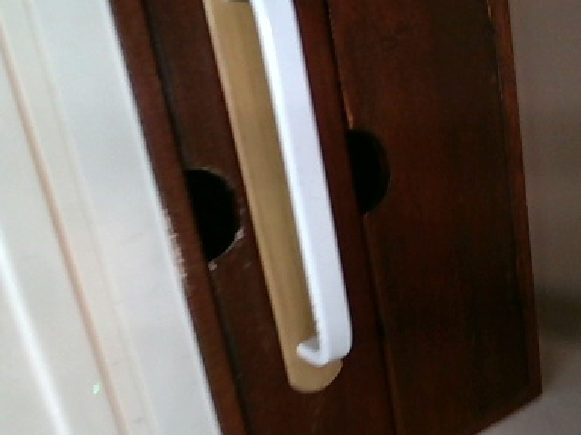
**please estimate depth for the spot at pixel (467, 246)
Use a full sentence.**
From the look of it, the spot at pixel (467, 246) is 12.5 in from the camera.

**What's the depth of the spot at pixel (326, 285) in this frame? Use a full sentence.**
The distance from the camera to the spot at pixel (326, 285) is 9.6 in.

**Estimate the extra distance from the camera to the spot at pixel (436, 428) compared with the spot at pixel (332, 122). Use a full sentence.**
The depth of the spot at pixel (436, 428) exceeds that of the spot at pixel (332, 122) by 1.9 in.

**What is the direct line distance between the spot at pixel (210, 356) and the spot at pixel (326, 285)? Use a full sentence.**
The real-world distance between the spot at pixel (210, 356) and the spot at pixel (326, 285) is approximately 2.4 in.

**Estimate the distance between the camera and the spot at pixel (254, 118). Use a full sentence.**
The distance between the lens and the spot at pixel (254, 118) is 9.8 in.

